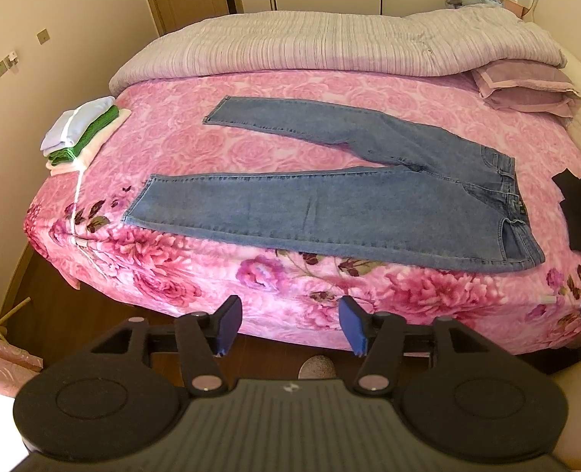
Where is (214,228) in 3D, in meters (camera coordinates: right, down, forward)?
(-0.153, -0.015, 0.561)

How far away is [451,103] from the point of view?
0.766 m

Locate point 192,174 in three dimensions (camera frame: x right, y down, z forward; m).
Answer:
(-0.239, -0.152, 0.662)

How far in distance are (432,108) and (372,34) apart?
0.431m

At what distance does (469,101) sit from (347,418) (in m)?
1.074

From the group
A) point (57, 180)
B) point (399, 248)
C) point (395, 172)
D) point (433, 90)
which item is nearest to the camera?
point (399, 248)

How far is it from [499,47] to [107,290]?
1.536 metres

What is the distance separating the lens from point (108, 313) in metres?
1.040

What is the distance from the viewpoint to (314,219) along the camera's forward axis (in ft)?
1.799

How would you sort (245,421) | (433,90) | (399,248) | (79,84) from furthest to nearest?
(79,84) > (433,90) > (399,248) > (245,421)

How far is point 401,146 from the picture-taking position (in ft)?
2.121

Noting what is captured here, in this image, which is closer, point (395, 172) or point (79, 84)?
point (395, 172)

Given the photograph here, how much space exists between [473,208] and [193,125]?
31.07 inches

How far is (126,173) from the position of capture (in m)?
0.695

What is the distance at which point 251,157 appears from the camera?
677 mm

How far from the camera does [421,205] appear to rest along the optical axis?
53.7 cm

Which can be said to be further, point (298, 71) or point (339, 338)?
point (298, 71)

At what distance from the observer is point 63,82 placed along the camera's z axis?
127.8 cm

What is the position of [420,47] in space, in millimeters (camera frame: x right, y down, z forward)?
(476, -685, 798)

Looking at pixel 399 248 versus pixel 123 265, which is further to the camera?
pixel 123 265

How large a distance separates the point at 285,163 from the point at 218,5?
6.612 ft

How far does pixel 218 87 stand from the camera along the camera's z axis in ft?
2.980

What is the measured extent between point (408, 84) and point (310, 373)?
3.328 ft
